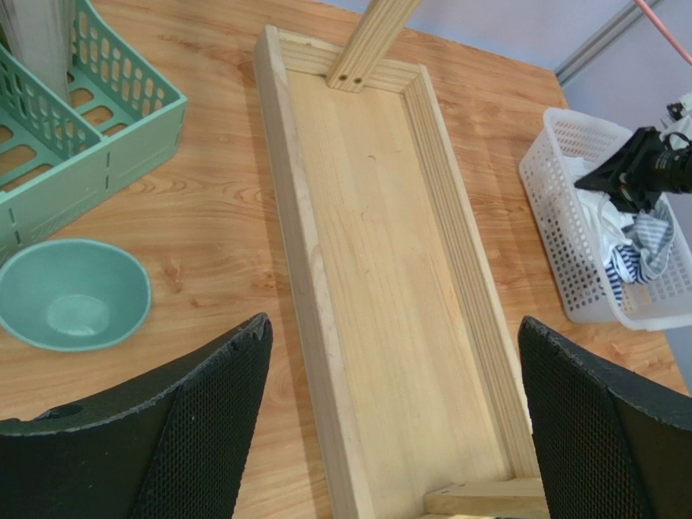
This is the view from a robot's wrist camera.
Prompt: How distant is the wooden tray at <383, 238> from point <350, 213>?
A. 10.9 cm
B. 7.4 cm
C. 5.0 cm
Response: C. 5.0 cm

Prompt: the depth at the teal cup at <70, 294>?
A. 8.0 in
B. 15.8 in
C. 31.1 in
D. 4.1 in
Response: B. 15.8 in

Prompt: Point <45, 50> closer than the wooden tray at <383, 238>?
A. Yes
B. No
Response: A. Yes

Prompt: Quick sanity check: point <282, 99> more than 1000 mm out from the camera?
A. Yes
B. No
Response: B. No

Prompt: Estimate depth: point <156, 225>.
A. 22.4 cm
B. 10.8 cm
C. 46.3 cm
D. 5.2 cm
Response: C. 46.3 cm

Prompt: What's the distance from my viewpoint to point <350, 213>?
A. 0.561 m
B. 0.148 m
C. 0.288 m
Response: A. 0.561 m

